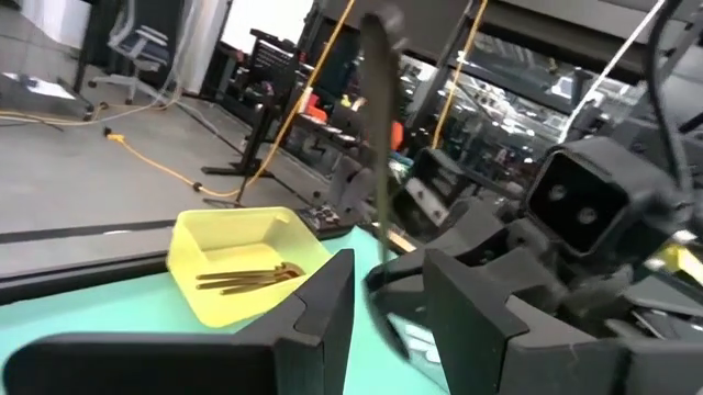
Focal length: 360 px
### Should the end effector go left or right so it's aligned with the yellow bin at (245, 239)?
left

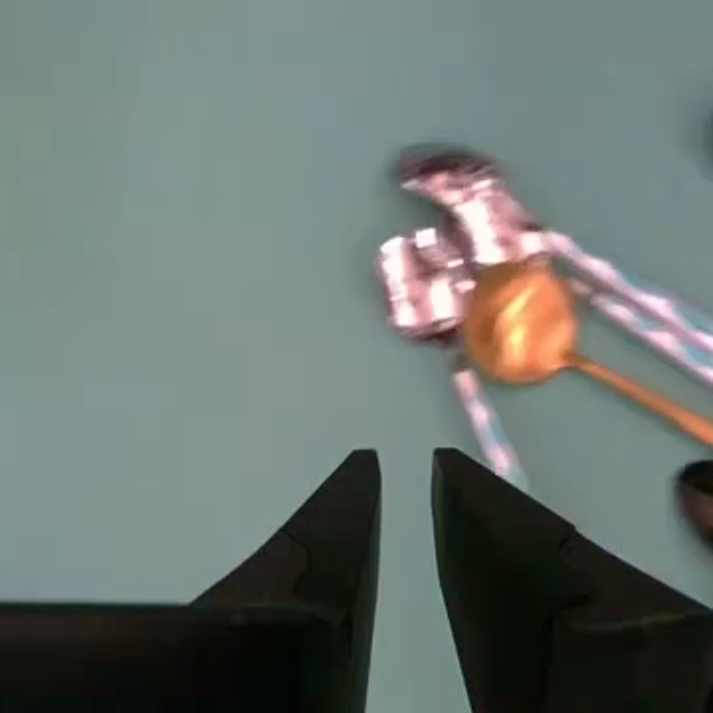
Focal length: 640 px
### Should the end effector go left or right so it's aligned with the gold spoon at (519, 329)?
right

